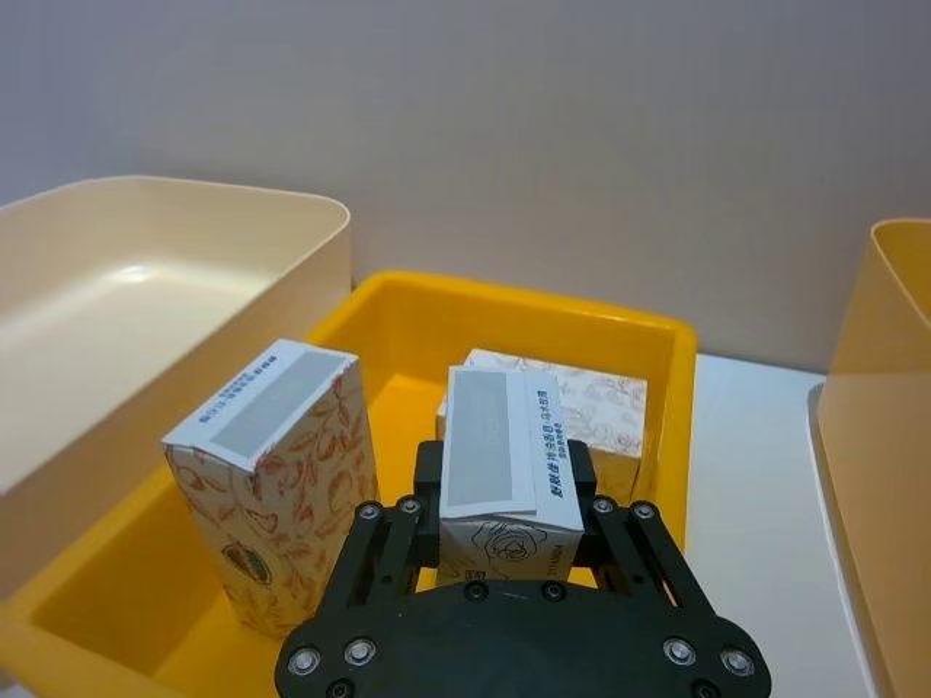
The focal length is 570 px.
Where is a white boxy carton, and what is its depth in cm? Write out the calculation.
Pixel: (509, 500)
Opposite edges: (443, 475), (573, 478)
Span in the image = √((573 − 443)² + (478 − 475)²) = 130 px
Physical span ≈ 3.4 cm
Depth = focal length × physical span / span in the image = 570 × 3.4 / 130 = 14.9 cm
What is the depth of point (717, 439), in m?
0.323
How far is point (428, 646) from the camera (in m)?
0.109
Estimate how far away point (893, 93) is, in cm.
28.7
